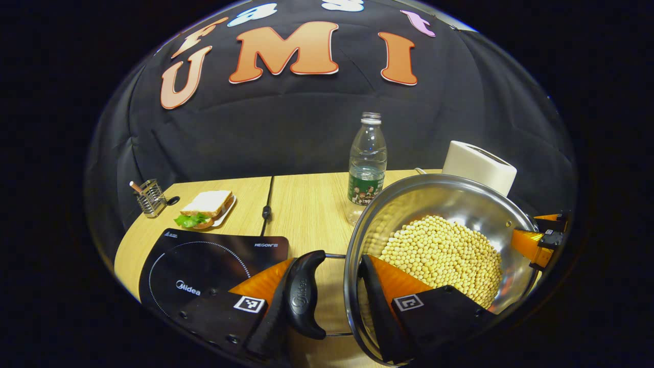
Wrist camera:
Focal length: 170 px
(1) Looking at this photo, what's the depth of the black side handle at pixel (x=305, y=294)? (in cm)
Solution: approximately 8.0 centimeters
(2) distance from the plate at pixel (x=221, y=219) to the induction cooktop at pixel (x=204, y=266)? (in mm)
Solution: approximately 164 millimeters
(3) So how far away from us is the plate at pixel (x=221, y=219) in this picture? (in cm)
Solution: approximately 30.3 centimeters
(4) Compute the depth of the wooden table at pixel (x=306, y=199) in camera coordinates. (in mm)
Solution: approximately 411 millimeters
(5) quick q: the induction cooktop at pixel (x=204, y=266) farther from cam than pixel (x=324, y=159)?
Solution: no
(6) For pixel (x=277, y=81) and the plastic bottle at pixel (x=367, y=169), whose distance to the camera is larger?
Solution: pixel (x=277, y=81)
